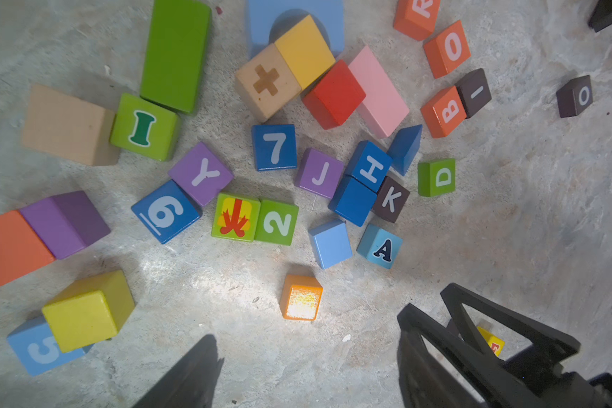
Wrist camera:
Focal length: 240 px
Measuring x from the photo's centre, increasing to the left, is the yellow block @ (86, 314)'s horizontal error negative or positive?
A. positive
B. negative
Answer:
A. positive
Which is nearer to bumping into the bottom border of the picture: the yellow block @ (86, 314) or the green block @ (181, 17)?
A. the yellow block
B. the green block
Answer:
A. the yellow block
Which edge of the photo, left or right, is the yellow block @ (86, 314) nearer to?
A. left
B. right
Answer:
A. left
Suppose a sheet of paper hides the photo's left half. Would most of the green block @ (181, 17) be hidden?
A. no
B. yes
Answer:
B. yes
